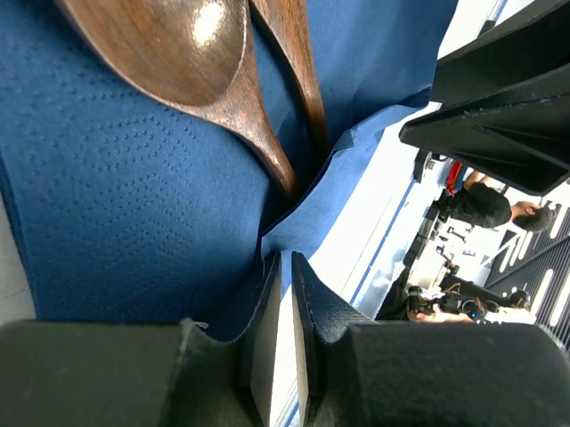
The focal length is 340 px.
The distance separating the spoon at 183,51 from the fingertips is 10 centimeters.
